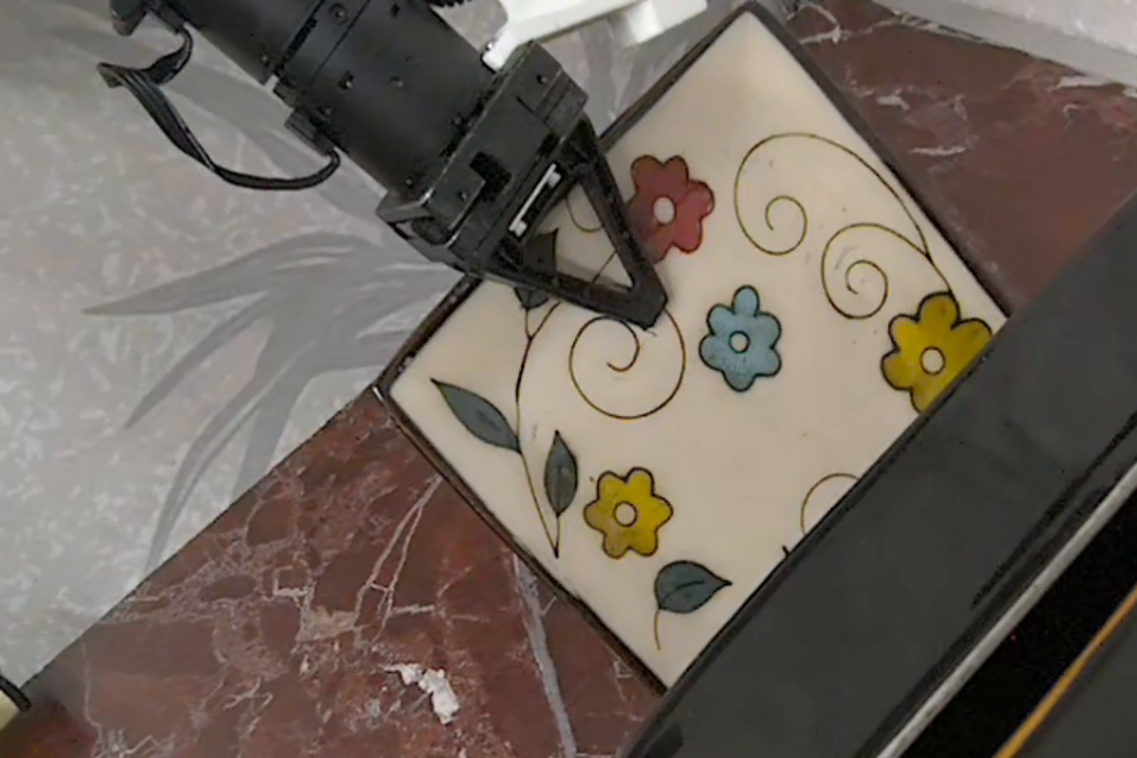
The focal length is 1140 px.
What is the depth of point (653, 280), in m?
0.44
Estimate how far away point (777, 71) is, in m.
0.46
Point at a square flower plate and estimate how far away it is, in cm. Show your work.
Pixel: (659, 455)
Edge pixels: (511, 539), (882, 156)
Size in the image = sqrt((882 - 511)**2 + (539 - 156)**2) = 533 px
Actual size ~ 21.0 cm
Depth = focal length * actual size / size in the image = 1140 * 21.0 / 533 = 44.9 cm
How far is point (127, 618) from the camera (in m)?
0.66
